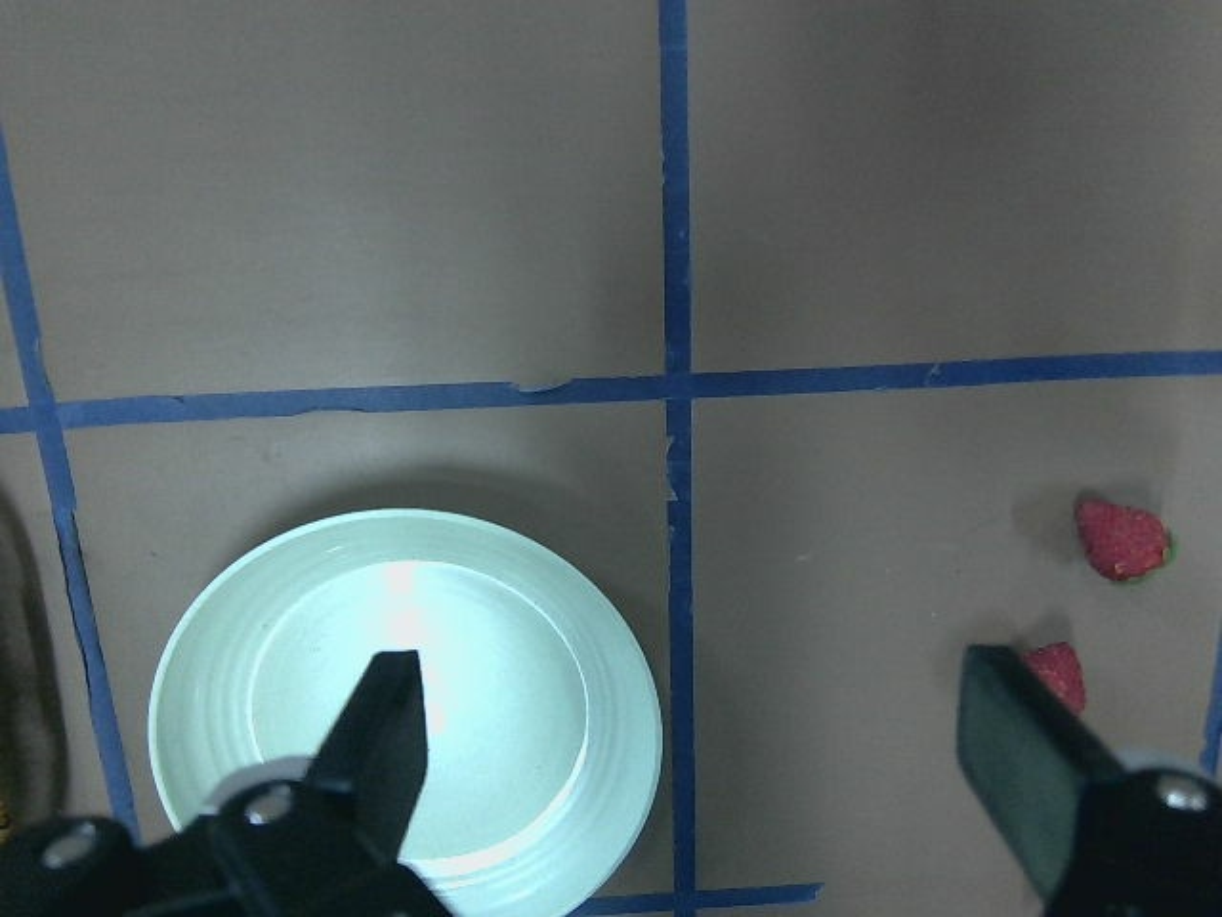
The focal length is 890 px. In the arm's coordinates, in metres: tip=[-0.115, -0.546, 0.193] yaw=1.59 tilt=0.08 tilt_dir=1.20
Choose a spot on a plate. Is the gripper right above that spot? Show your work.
Plate: at (541, 696)
Where the gripper would land: (630, 440)
Error right in the picture ≈ -0.039 m
Error up in the picture ≈ -0.105 m
Picture right, in the arm's axes = (cos(yaw), sin(yaw)) = (cos(1.59), sin(1.59)) = (-0.019, 1.000)
Picture up, in the arm's axes = (-sin(yaw), cos(yaw)) = (-1.000, -0.019)
Move = error right × picture right + error up × picture up = -0.039 × (-0.019, 1.000) + (-0.105) × (-1.000, -0.019) = (0.106, -0.037) m
Target = tip + move = (-0.115, -0.546) + (0.106, -0.037) = (-0.009, -0.583) m
Length of the move = √(0.106² + (-0.037)²) = 0.112 m
Lined up (within 0.02 m)? 0.112 ≥ 0.02, so no
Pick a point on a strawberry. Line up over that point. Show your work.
Strawberry: at (1127, 539)
Where the gripper would land: (630, 440)
Error right in the picture ≈ 0.190 m
Error up in the picture ≈ -0.040 m
Picture right, in the arm's axes = (cos(yaw), sin(yaw)) = (cos(1.59), sin(1.59)) = (-0.019, 1.000)
Picture up, in the arm's axes = (-sin(yaw), cos(yaw)) = (-1.000, -0.019)
Move = error right × picture right + error up × picture up = 0.190 × (-0.019, 1.000) + (-0.040) × (-1.000, -0.019) = (0.036, 0.191) m
Target = tip + move = (-0.115, -0.546) + (0.036, 0.191) = (-0.079, -0.355) m
Length of the move = √(0.036² + 0.191²) = 0.194 m
Lined up to begin with (within 0.02 m)? 0.194 ≥ 0.02, so no
